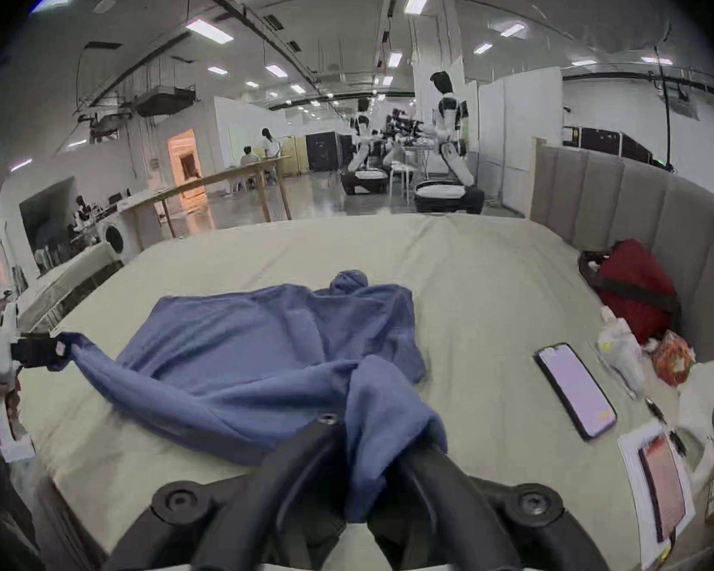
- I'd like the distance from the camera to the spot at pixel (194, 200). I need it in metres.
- Approximately 6.015 m.
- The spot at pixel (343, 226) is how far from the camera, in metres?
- The camera is 0.886 m from the spot at pixel (343, 226).
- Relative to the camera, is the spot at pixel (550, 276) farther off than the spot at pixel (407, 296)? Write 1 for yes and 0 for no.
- 1
